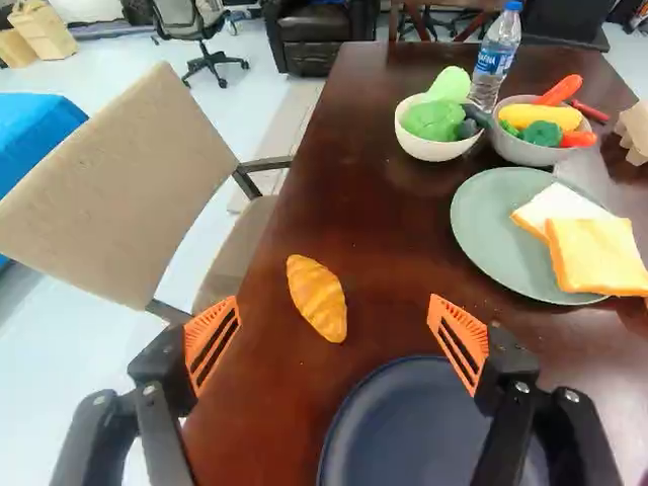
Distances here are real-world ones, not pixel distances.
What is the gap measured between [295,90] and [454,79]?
200.4 centimetres

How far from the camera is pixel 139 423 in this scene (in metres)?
0.091

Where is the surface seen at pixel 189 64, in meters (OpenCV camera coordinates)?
(-1.326, -1.736, 2.199)

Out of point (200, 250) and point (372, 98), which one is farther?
point (200, 250)

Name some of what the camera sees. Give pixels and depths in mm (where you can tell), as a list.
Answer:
- green plate (487, 228): 386 mm
- water bottle (497, 57)
- golden-brown croissant (317, 297): 310 mm

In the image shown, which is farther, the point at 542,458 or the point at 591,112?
the point at 591,112

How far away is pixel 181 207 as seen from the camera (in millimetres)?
576

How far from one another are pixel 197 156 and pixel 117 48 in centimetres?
392.5

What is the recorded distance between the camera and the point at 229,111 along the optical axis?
1.945 m

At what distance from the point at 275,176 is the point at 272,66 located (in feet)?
5.287

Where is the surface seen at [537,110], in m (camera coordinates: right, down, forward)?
(0.361, -0.252, 0.423)

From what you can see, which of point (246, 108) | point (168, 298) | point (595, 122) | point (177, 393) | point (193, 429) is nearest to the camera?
point (177, 393)

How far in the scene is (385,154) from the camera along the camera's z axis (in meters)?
0.504

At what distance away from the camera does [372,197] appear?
0.445m

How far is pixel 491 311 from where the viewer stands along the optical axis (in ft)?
1.069

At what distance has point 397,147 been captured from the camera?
513 mm

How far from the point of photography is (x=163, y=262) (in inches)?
22.40

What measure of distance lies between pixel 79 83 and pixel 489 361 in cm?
395.1
